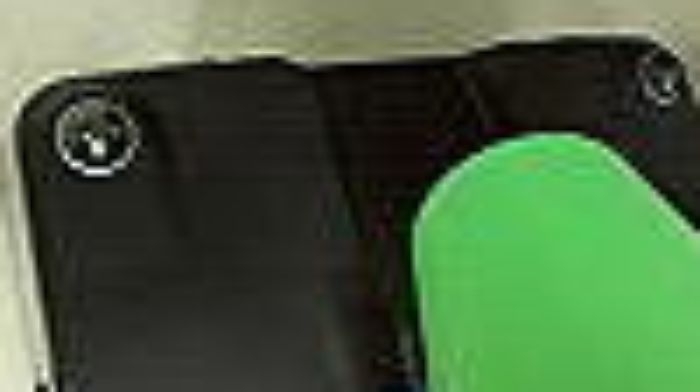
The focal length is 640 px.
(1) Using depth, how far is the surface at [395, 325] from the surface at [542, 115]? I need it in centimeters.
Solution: About 28.1cm, straight-line.
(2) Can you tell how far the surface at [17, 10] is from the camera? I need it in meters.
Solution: Roughly 0.737m from the viewpoint.
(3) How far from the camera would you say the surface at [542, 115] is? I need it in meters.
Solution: The depth is 0.600m.
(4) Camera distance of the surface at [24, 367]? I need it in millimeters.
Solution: About 652mm from the camera.
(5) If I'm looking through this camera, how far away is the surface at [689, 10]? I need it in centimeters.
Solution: The surface at [689, 10] sits about 115.6cm away.
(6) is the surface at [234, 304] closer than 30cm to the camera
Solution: No
